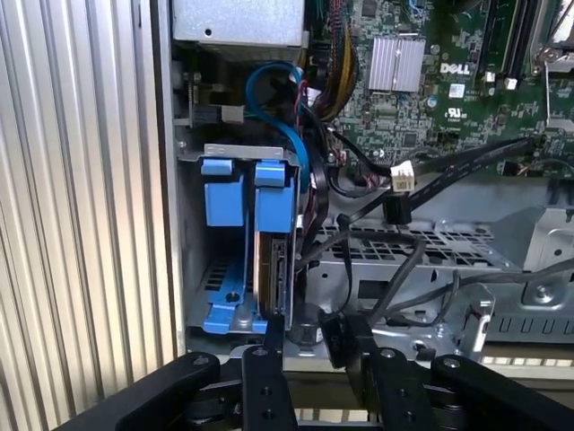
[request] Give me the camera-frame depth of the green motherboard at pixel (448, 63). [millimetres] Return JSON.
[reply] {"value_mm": 307}
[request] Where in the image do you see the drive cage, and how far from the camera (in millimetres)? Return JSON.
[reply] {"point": [235, 151], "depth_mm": 197}
